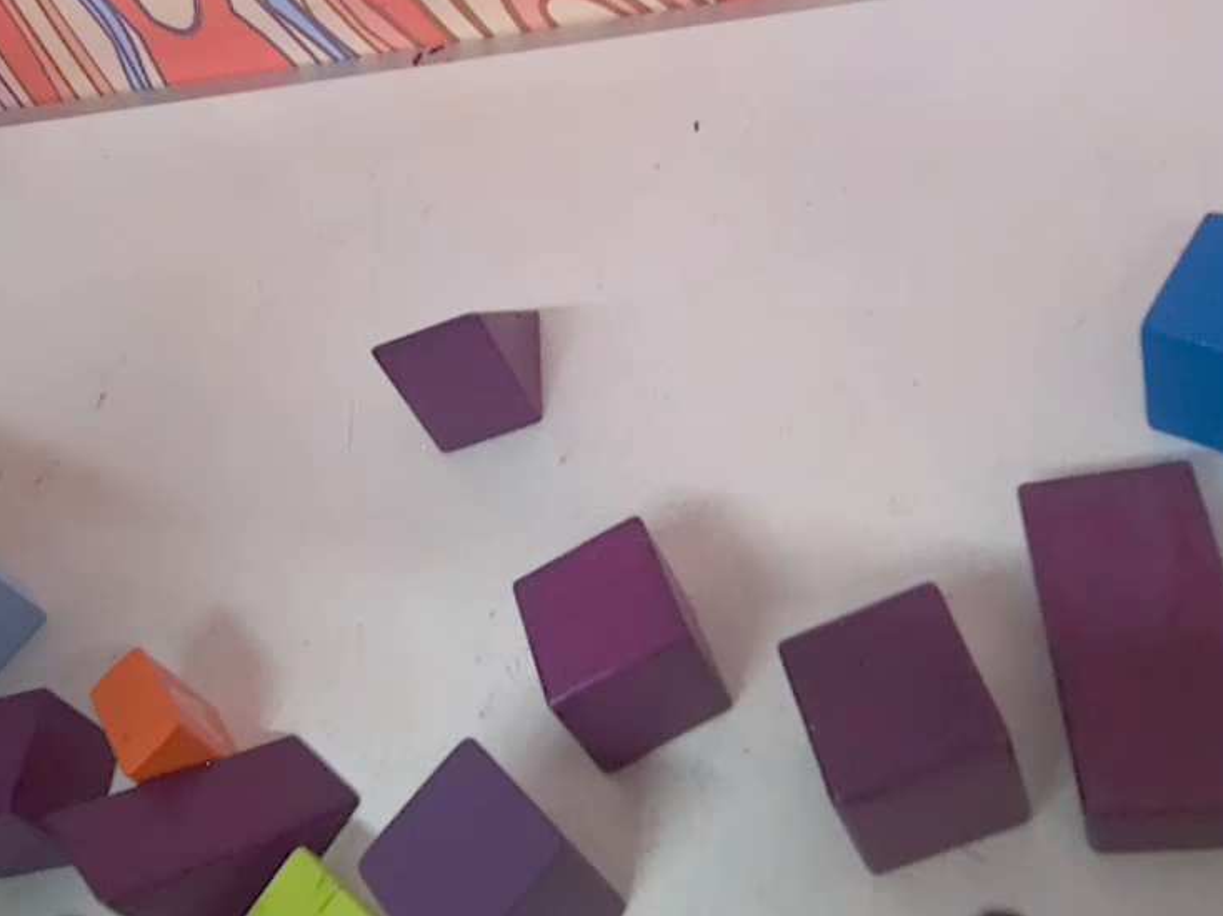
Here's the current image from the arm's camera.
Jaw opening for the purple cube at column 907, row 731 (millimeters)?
It's about 29 mm across.
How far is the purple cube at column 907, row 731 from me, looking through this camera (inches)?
The purple cube at column 907, row 731 sits about 7.1 in away.
